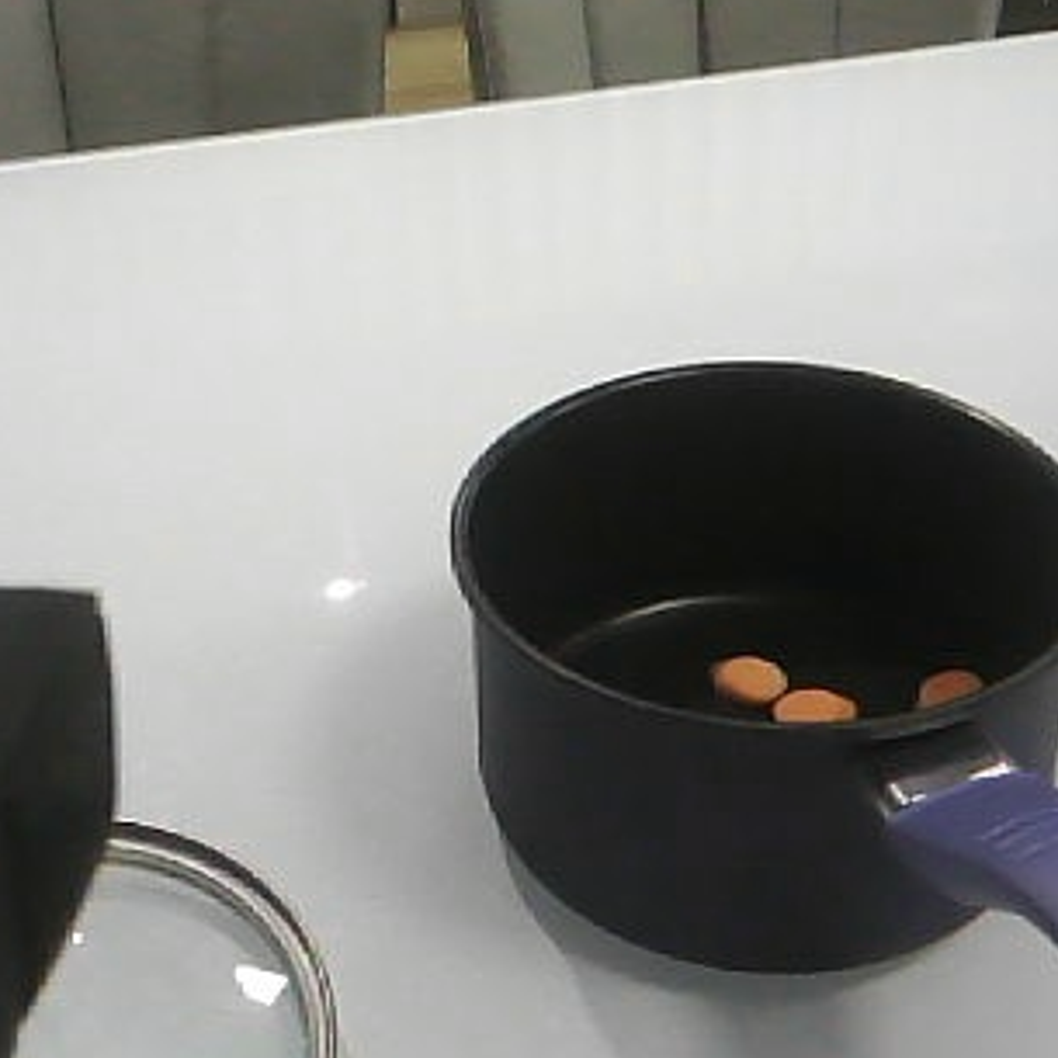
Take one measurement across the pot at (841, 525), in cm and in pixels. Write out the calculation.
Real size: about 16.0 cm
Edges: (799, 968), (982, 415)
Size in pixels = sqrt((982 - 799)^2 + (968 - 415)^2) = 582 px
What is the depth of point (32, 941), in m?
0.090
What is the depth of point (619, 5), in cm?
144.9
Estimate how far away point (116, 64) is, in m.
1.365
